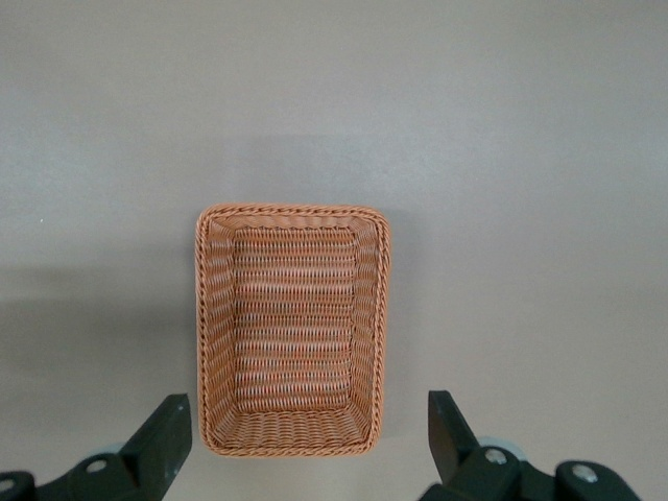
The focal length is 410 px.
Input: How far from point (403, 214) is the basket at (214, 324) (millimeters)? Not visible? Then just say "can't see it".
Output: Taking depth into account, the basket at (214, 324) and point (403, 214) are 298 millimeters apart.
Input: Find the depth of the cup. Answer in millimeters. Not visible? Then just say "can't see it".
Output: can't see it
